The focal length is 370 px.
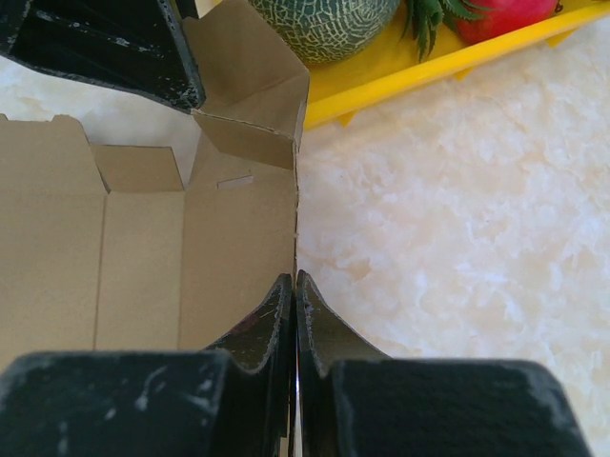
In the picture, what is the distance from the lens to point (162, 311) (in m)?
0.23

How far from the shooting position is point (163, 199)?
249 mm

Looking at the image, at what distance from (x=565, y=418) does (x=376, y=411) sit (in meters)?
0.02

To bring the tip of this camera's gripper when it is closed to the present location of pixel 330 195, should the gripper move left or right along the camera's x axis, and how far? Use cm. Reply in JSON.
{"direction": "right", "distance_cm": 2.4}

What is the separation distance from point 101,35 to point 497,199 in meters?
0.32

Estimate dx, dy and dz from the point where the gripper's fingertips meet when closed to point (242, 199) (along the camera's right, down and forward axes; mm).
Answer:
(-31, -38, 61)

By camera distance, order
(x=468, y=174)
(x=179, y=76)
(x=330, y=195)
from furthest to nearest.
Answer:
(x=468, y=174) > (x=330, y=195) > (x=179, y=76)

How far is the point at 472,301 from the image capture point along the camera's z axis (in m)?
0.31

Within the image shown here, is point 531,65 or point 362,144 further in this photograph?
point 531,65

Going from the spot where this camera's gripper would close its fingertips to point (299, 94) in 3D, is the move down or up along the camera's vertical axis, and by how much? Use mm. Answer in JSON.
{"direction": "up", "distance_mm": 89}

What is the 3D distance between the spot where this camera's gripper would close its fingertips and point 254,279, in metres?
0.05

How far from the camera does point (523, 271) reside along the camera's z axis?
0.33 meters

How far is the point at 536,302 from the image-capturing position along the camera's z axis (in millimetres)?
322

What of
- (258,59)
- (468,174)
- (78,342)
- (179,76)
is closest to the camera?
(179,76)

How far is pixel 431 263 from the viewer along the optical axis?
1.001 feet

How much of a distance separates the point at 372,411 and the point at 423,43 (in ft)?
1.11

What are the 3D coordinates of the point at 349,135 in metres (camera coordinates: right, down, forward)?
(0.037, -0.080, 0.310)

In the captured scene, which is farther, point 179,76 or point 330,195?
point 330,195

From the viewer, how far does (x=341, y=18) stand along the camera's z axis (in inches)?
8.99

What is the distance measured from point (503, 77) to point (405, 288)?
23.7 cm

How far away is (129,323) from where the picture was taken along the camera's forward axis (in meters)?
0.23

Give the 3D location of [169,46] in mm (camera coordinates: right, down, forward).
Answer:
(-55, -75, 149)

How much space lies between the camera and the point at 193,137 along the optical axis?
279mm

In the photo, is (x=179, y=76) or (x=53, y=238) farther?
(x=53, y=238)

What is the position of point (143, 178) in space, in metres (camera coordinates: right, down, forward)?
(-0.103, -0.034, 0.237)

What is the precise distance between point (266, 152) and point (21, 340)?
18.3cm

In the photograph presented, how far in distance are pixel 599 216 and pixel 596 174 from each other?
43 mm
